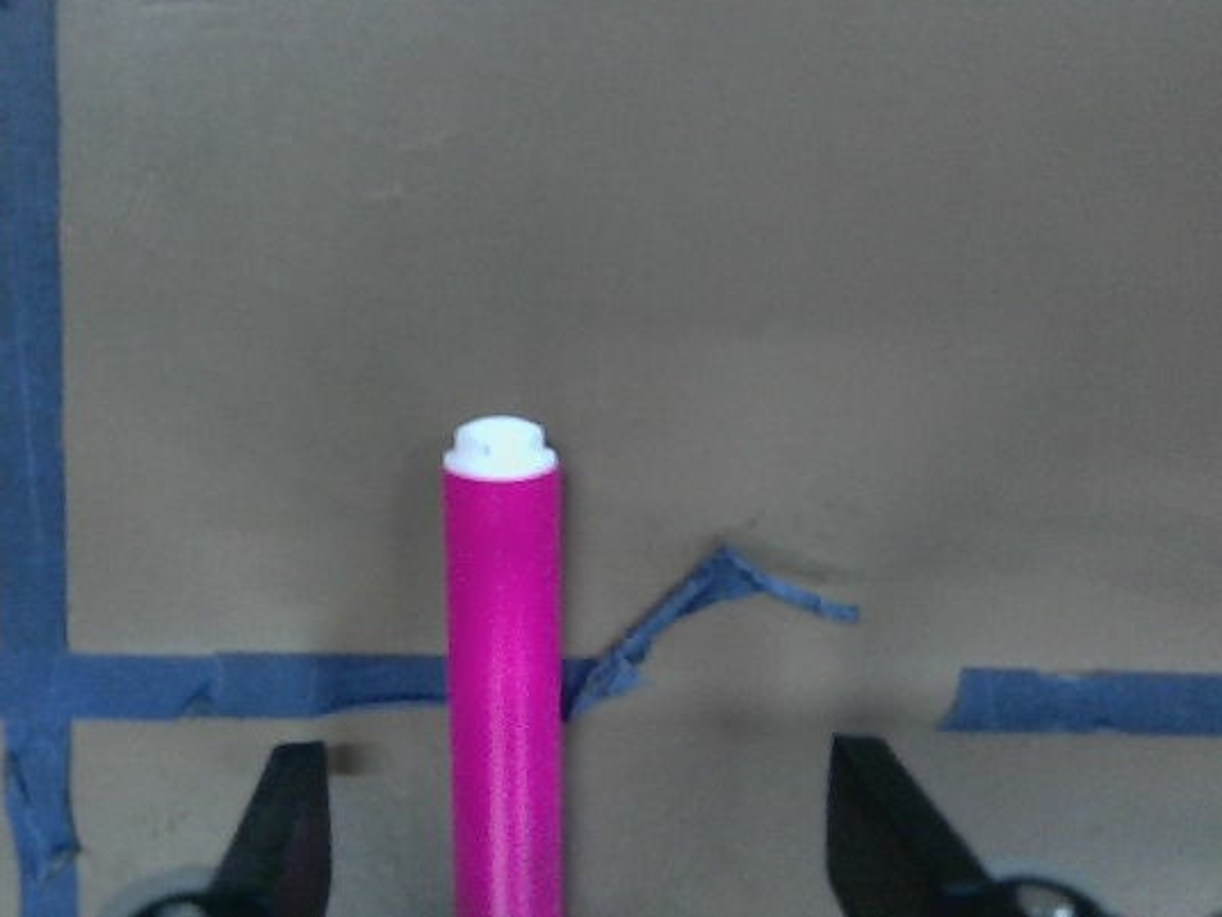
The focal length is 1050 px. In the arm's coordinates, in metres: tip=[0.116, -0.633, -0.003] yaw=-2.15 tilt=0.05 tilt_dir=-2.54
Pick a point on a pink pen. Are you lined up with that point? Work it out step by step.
Pink pen: pixel (500, 471)
Going straight down, the gripper lands at: (576, 794)
Offset right in the picture ≈ -0.011 m
Offset up in the picture ≈ 0.052 m
Picture right, in the arm's axes = (cos(yaw), sin(yaw)) = (cos(-2.15), sin(-2.15)) = (-0.547, -0.837)
Picture up, in the arm's axes = (-sin(yaw), cos(yaw)) = (0.837, -0.547)
Move = offset right × picture right + offset up × picture up = -0.011 × (-0.547, -0.837) + 0.052 × (0.837, -0.547) = (0.050, -0.019) m
Goal = tip + move = (0.116, -0.633) + (0.050, -0.019) = (0.166, -0.652) m
Length of the move = √(0.050² + (-0.019)²) = 0.053 m
Lined up (within 0.02 m)? 0.053 ≥ 0.02, so no
